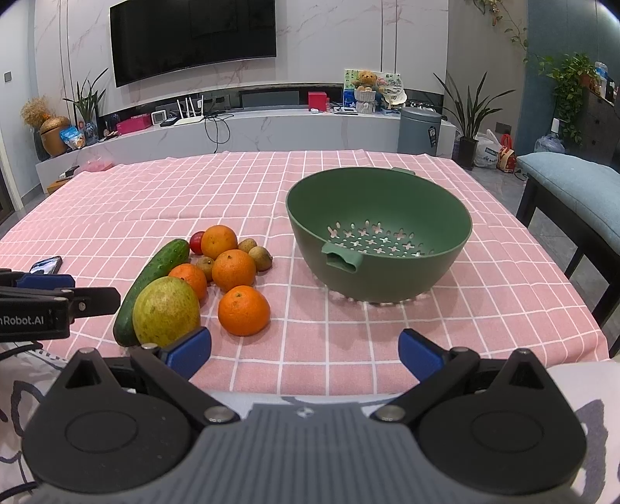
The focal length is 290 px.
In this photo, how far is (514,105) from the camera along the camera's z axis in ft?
5.228

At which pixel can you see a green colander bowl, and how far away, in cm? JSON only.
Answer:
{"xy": [445, 216], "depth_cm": 29.9}

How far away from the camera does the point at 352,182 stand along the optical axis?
0.354 m

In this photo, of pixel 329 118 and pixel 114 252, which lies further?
pixel 329 118

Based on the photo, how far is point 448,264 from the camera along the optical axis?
0.228 m

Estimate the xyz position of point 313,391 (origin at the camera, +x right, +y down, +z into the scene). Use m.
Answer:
(0.006, 0.100, 0.206)

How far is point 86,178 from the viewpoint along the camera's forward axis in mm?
654

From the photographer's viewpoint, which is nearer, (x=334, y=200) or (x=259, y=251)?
(x=259, y=251)

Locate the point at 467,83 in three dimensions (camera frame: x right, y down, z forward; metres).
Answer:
(1.153, -1.263, 1.543)

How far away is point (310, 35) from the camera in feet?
4.721

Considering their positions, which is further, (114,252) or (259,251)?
(114,252)

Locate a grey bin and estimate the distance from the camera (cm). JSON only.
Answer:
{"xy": [419, 129], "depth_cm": 139.2}

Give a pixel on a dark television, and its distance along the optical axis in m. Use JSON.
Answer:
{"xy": [193, 37], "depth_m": 1.346}

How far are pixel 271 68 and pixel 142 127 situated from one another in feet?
3.297

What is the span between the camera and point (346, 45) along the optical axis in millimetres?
1484

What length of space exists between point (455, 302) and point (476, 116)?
200.0 cm

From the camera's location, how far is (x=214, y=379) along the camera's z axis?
214 mm

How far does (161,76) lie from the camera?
5.100ft

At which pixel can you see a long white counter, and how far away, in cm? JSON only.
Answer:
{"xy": [271, 128], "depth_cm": 162.3}

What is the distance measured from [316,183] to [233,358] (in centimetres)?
21.9

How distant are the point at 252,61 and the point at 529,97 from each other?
2131 mm
